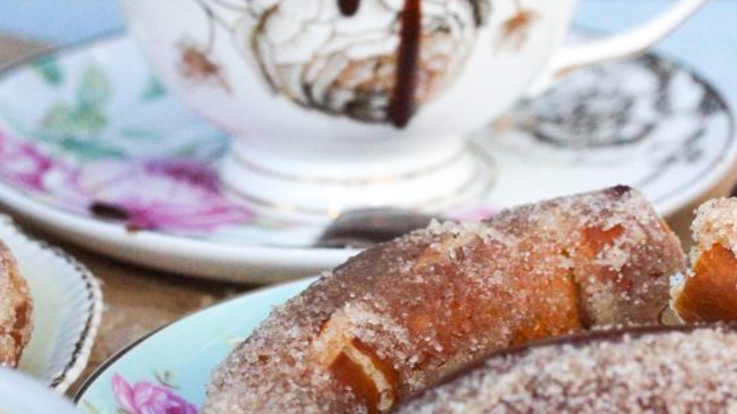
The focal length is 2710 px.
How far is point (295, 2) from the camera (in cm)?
54.3
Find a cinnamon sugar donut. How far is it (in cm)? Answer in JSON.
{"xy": [418, 330], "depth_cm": 43.8}
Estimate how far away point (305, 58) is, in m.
0.549
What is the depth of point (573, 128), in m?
0.610
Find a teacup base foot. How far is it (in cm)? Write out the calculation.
Location: (355, 182)
Edges: (224, 184), (493, 179)
Size in pixels = √((493 − 224)² + (184 − 179)²) = 269 px
Real size ≈ 5.7 cm
Depth = focal length × real size / size in pixels = 2710 × 5.7 / 269 = 57.4 cm
